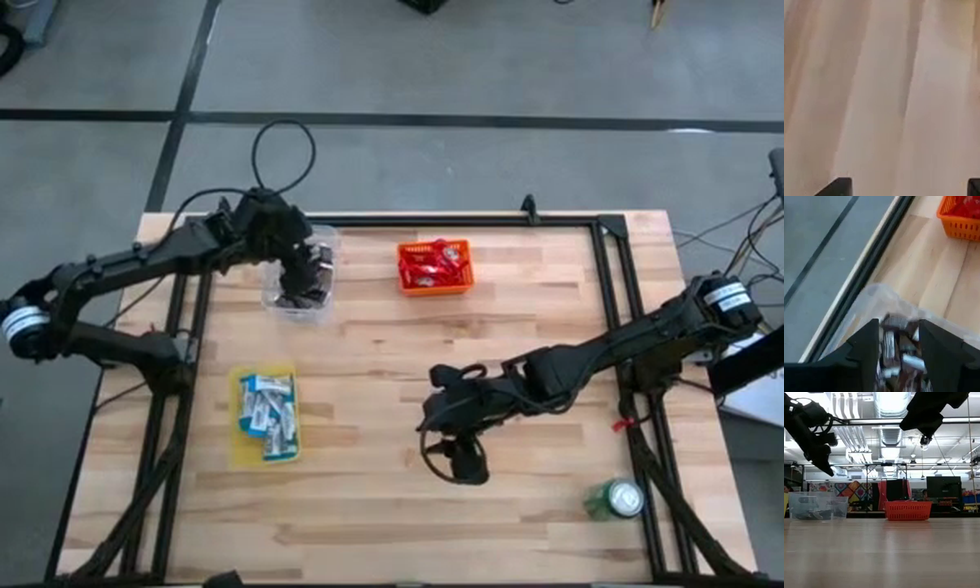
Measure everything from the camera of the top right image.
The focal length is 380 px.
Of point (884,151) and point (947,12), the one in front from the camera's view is point (884,151).
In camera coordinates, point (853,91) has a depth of 30.3 cm.
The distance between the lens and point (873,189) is 26.0 cm.
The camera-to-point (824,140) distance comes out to 28.5 cm.
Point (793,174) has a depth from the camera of 27.4 cm.
